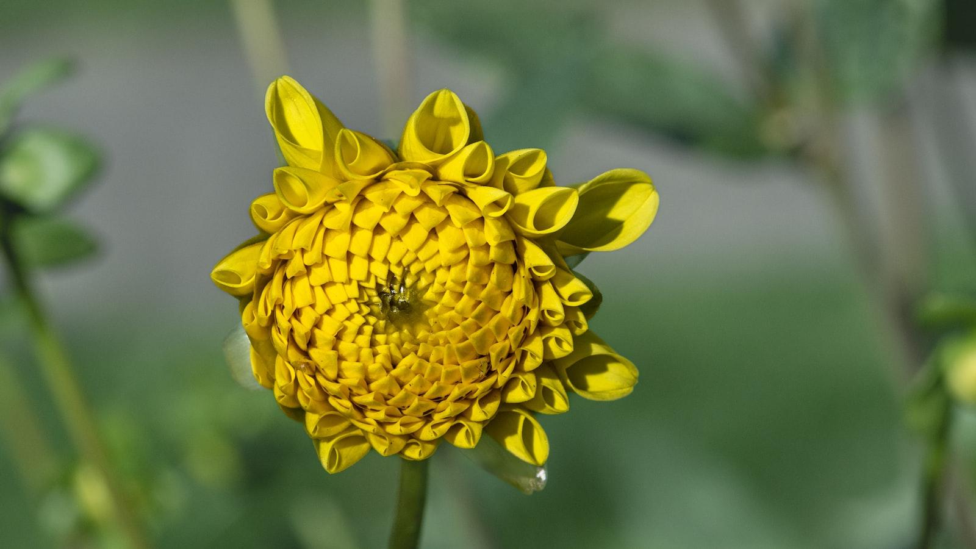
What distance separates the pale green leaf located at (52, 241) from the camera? 30.0 cm
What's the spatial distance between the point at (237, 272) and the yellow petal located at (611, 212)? 5.8 cm
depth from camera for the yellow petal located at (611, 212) 23.5 cm
